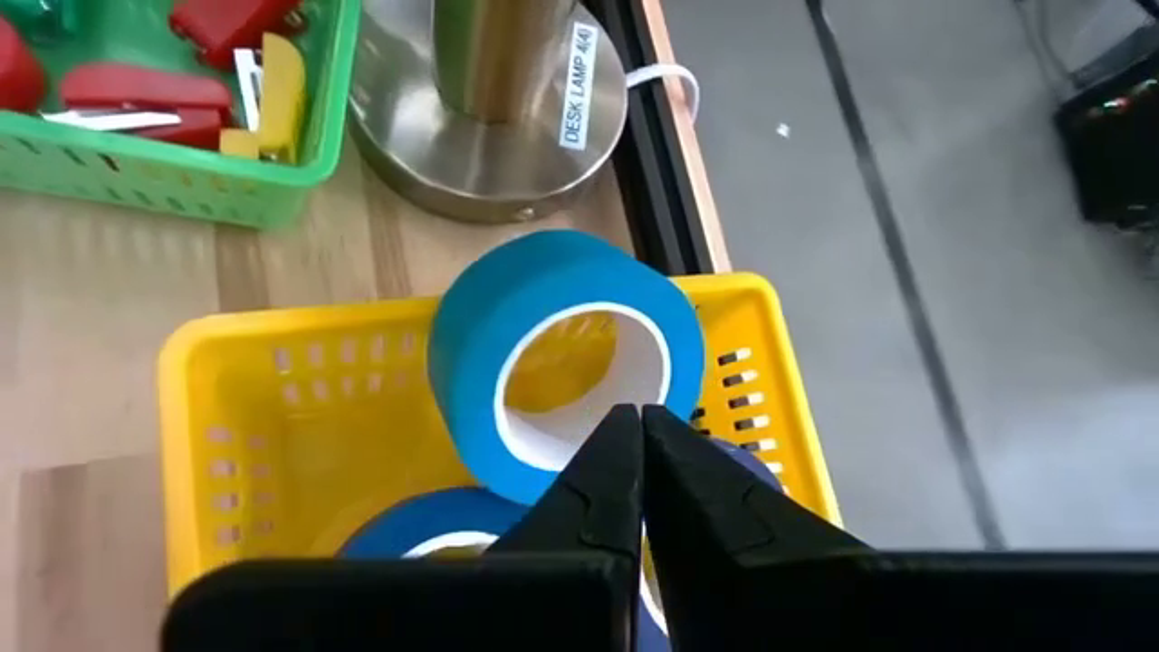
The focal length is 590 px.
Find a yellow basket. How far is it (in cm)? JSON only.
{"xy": [303, 431], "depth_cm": 16.5}
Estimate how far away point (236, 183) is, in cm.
13.8
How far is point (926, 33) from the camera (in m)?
2.05
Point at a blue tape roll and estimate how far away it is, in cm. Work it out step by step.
Location: (556, 274)
Endpoints: (444, 415), (675, 286)
Size in the image = sqrt((675 - 444)^2 + (415 - 286)^2) = 265 px
True size: about 5.4 cm
Distance from the camera = focal length * true size / size in the image = 590 * 5.4 / 265 = 12.0 cm
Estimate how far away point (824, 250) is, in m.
1.51
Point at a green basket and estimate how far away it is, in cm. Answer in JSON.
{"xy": [191, 171], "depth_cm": 13.2}
